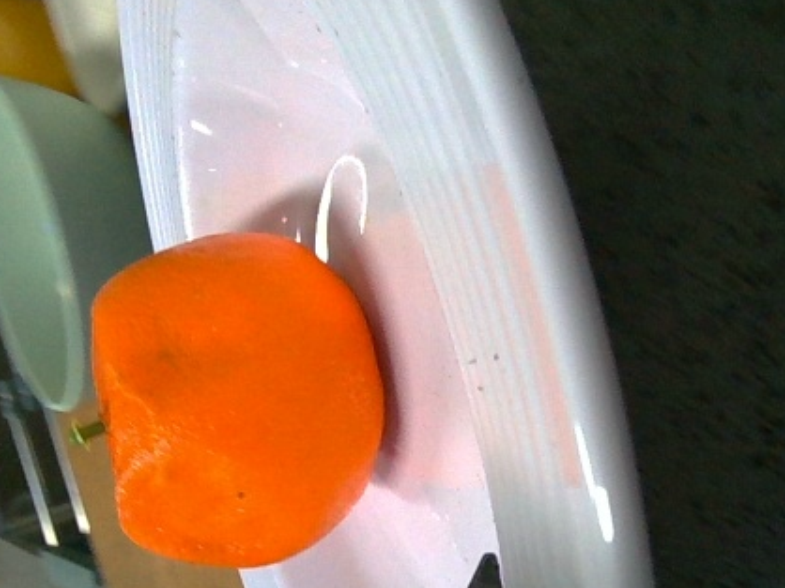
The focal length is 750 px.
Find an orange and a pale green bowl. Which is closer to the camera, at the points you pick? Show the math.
Orange: at (239, 387), depth ≈ 14.0 cm
Pale green bowl: at (47, 168), depth ≈ 23.6 cm
Depths: 14.0 < 23.6
Closer: orange
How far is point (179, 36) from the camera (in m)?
0.165
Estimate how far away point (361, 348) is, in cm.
15.8
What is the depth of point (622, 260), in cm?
15.0
